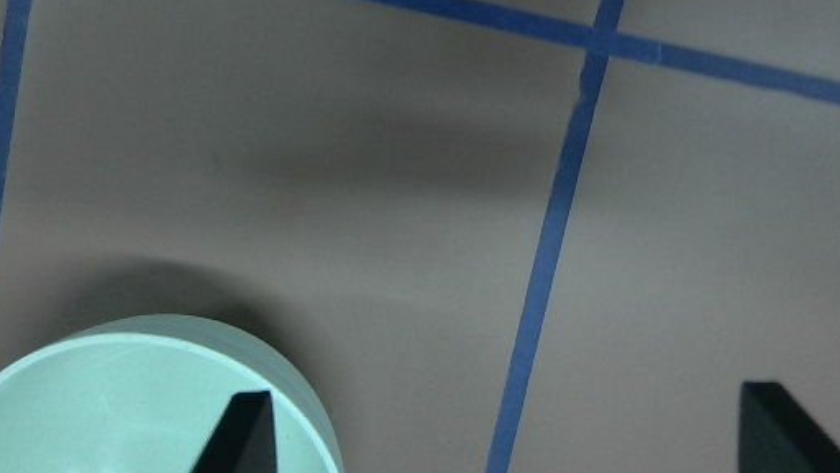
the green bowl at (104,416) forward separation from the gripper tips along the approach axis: 149 mm
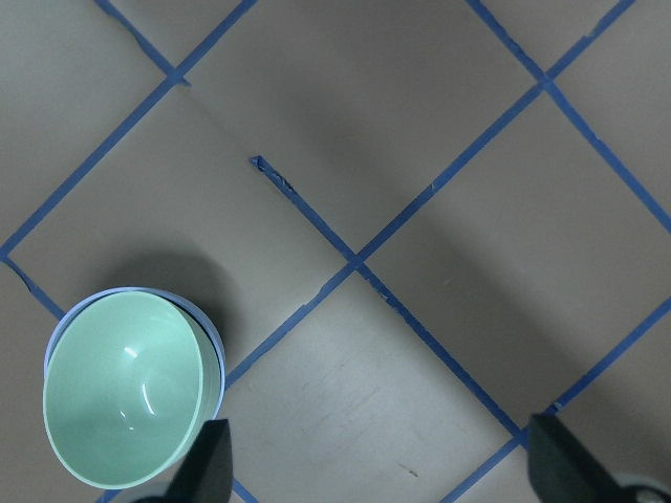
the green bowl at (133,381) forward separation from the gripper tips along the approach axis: 287 mm
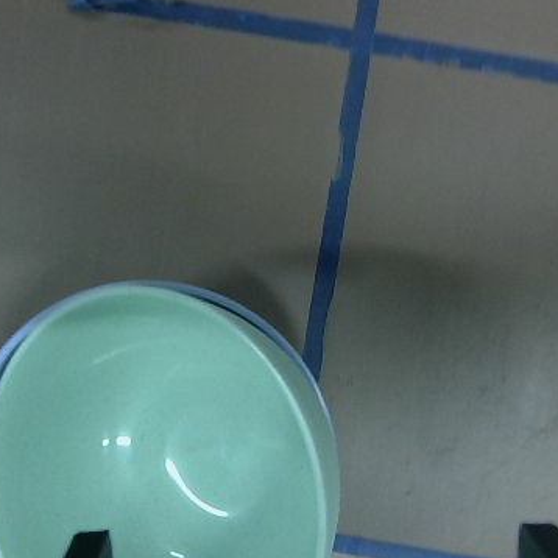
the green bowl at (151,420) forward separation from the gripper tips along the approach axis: 177 mm
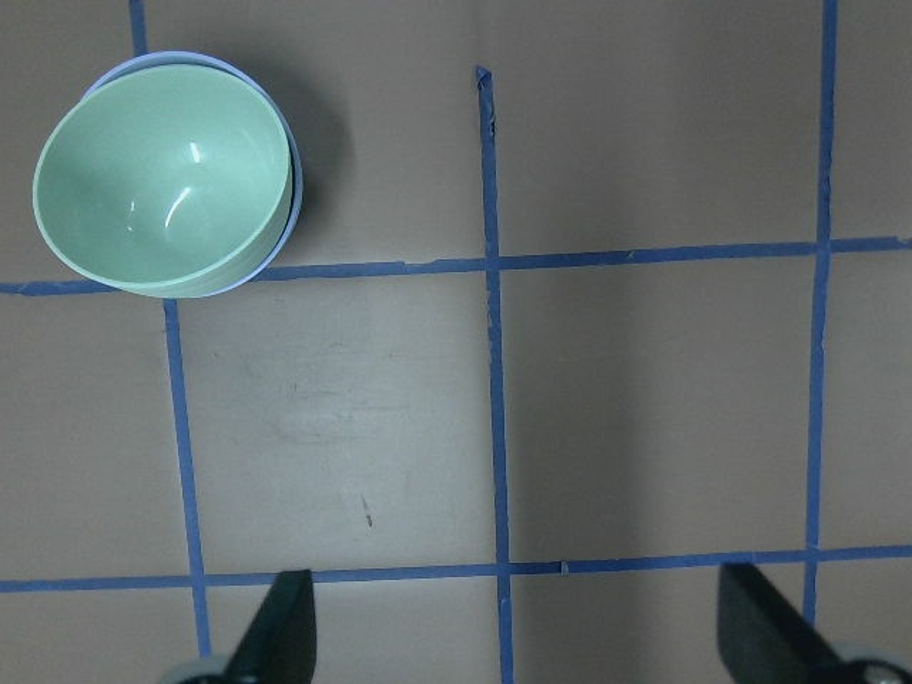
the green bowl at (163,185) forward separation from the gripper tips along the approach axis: 314 mm
